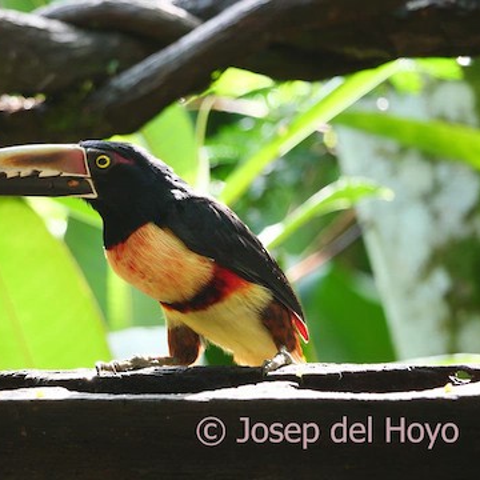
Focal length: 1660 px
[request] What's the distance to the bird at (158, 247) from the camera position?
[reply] 996 millimeters
